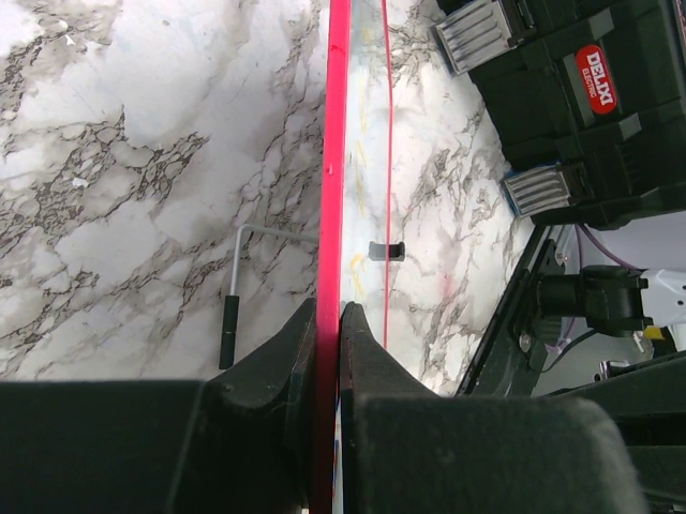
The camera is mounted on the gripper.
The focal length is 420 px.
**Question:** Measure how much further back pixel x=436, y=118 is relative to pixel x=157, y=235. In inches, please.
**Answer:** 8.6 inches.

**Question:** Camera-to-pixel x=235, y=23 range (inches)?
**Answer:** 12.8 inches.

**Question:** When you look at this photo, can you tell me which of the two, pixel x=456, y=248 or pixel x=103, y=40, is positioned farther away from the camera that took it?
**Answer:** Pixel x=456, y=248.

